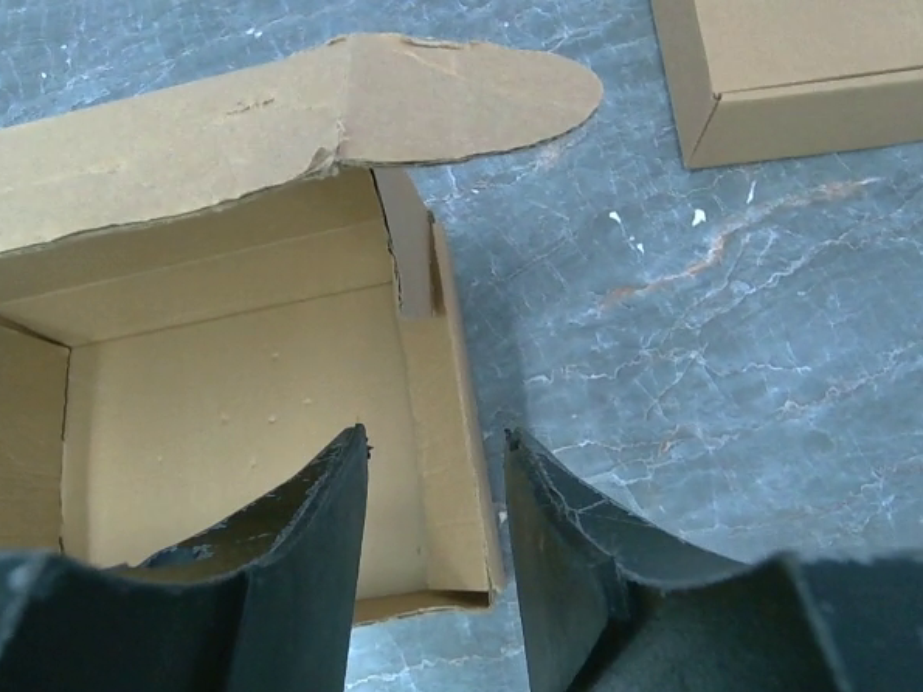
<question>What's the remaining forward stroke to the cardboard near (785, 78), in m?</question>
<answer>0.215 meters</answer>
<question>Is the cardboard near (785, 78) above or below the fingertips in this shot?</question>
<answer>above</answer>
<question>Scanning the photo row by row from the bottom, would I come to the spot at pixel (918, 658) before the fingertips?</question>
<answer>yes</answer>
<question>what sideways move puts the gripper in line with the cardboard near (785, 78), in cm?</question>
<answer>17.1 centimeters to the right</answer>
